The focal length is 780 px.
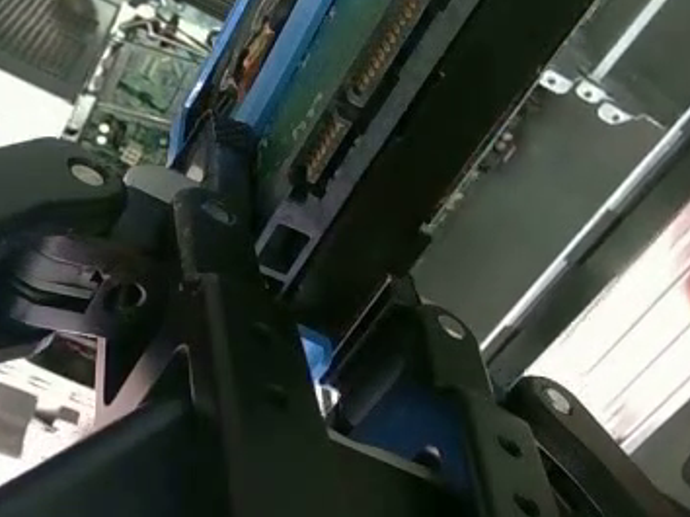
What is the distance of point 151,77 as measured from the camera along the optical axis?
1.512 feet

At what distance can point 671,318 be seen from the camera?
2.087 feet

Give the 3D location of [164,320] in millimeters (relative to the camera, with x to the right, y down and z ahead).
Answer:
(-23, 8, 99)

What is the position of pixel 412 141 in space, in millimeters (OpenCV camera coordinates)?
(10, -18, 119)

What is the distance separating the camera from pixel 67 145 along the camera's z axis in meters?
0.11

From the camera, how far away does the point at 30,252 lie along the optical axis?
98mm

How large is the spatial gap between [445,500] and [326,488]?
0.02 metres

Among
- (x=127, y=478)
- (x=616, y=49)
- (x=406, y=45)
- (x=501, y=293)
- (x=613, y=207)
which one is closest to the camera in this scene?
(x=127, y=478)

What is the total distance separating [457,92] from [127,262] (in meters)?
0.05

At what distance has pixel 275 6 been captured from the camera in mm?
165

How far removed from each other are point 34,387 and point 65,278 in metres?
0.45

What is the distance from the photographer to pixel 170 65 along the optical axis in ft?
1.50

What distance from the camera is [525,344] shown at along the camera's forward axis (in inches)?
15.85

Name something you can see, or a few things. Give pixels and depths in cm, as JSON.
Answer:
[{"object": "disk", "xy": [402, 32], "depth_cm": 11.2}]

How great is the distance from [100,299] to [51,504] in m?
0.04

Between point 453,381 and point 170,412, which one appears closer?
point 170,412

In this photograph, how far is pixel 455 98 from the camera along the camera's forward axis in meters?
0.12

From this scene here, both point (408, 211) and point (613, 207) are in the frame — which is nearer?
point (408, 211)
